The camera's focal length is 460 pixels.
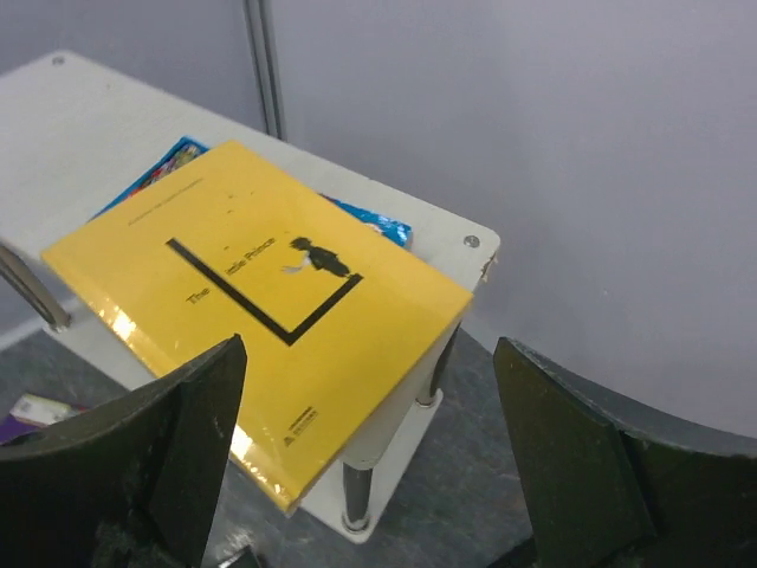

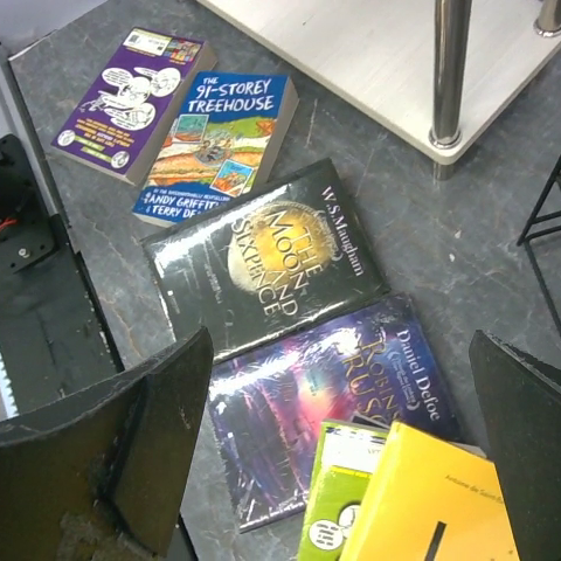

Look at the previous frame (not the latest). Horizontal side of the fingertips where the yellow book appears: left
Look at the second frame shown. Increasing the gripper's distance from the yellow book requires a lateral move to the left.
